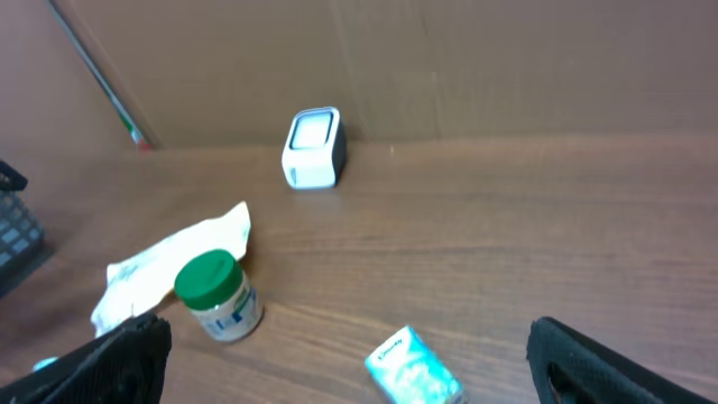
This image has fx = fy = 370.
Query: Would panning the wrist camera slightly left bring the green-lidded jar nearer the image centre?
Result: yes
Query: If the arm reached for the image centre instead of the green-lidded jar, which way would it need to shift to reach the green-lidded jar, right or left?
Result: left
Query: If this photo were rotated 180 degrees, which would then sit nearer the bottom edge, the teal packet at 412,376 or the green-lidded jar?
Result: the green-lidded jar
